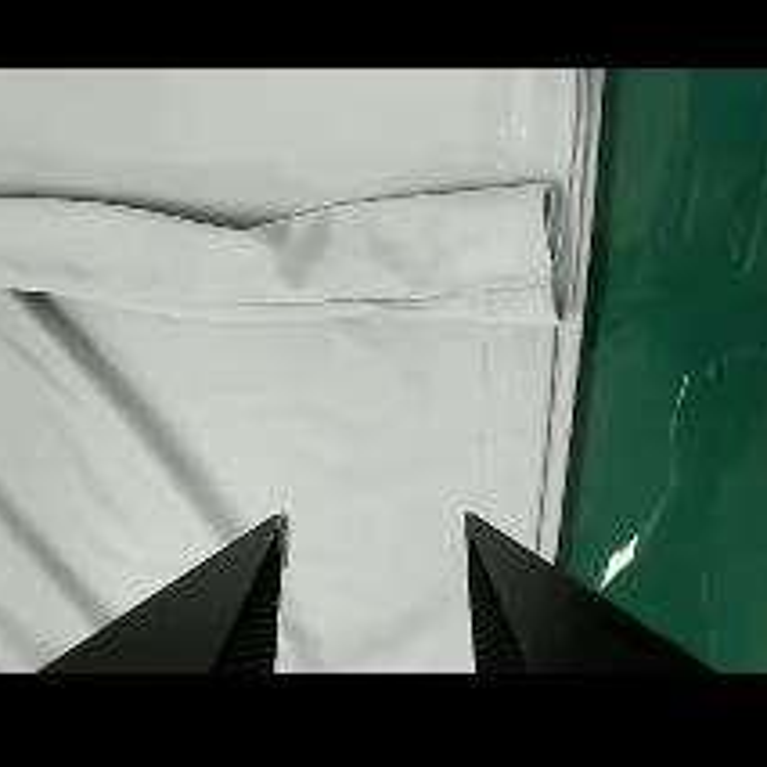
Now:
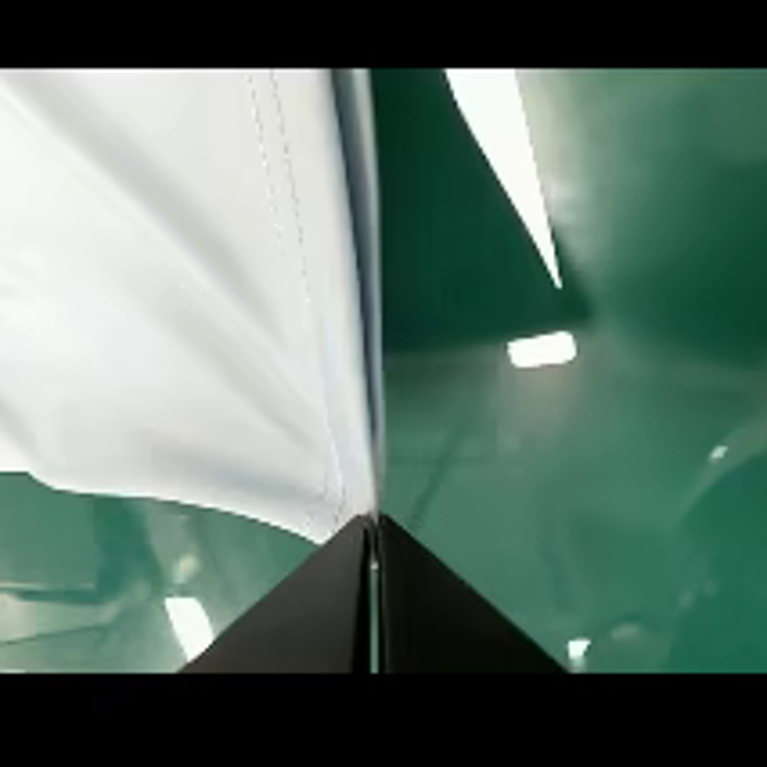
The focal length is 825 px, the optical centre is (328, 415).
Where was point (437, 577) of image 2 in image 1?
on the gripper
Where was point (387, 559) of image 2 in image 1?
on the gripper
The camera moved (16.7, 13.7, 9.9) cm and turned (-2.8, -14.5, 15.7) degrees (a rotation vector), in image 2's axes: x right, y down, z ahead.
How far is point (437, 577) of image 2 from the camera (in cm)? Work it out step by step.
Same point in image 1: it moves with the camera, so can't triangulate
Estimated depth ≈ 13.3 cm
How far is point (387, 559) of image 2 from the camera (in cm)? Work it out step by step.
Same point in image 1: it moves with the camera, so can't triangulate
Estimated depth ≈ 14.0 cm
